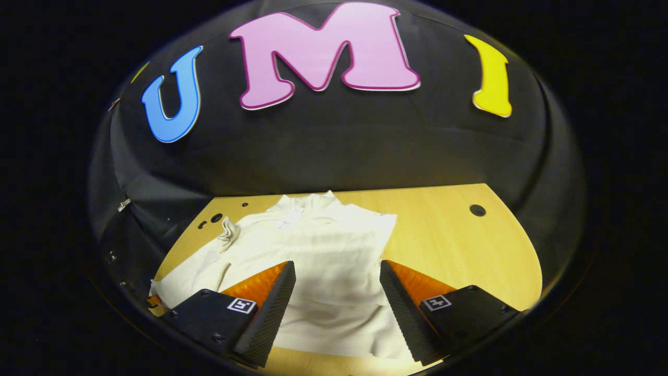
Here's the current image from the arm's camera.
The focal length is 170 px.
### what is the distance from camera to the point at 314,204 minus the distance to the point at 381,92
20.5 centimeters.

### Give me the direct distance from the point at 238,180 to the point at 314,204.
~26.4 centimeters

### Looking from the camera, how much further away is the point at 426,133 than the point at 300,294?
Around 9.4 centimeters, I think.

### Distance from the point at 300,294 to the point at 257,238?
About 21.2 centimeters, straight-line.

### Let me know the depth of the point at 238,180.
Its depth is about 47.3 centimeters.

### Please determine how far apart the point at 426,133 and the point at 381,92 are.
approx 16.0 centimeters

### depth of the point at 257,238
Close to 38.9 centimeters.

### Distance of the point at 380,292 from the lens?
Close to 23.0 centimeters.

